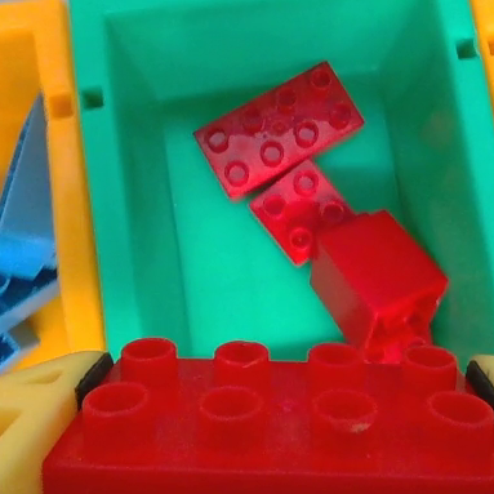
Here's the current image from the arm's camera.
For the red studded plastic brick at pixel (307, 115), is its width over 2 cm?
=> Yes
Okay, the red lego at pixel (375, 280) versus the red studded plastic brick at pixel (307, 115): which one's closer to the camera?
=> The red lego
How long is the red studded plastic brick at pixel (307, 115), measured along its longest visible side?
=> About 6.1 cm
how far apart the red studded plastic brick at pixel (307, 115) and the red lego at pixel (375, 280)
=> About 7.1 cm
